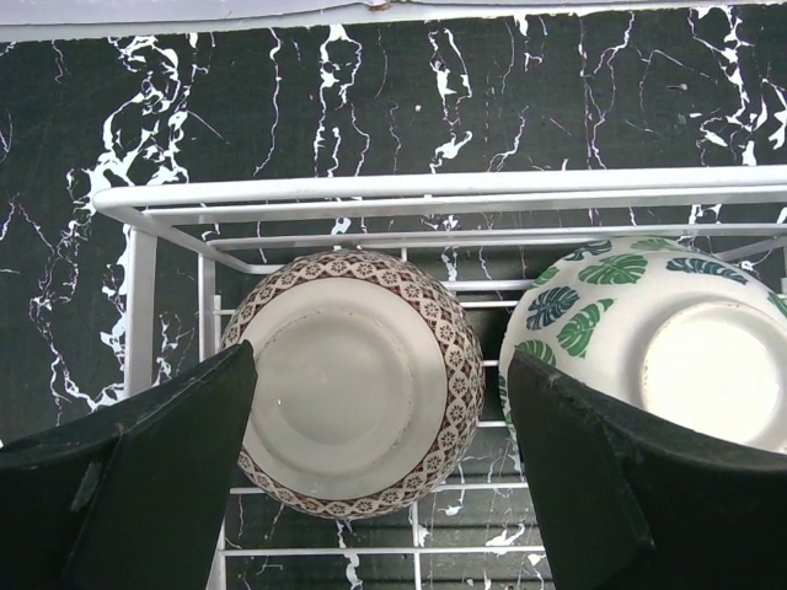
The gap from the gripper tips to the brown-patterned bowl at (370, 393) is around 0.01 m.
